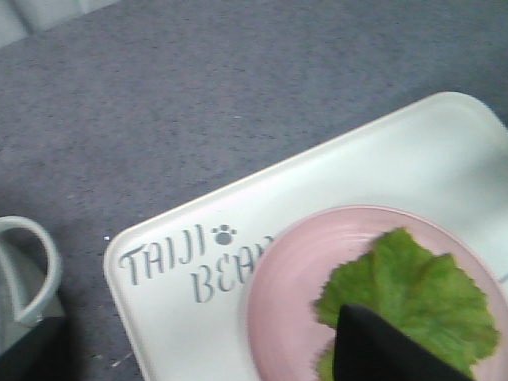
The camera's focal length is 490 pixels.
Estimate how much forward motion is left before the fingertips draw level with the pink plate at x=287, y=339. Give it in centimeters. 23.4
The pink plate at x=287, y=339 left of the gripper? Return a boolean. False
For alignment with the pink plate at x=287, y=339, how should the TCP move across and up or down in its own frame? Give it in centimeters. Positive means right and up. [7.4, -16.5]
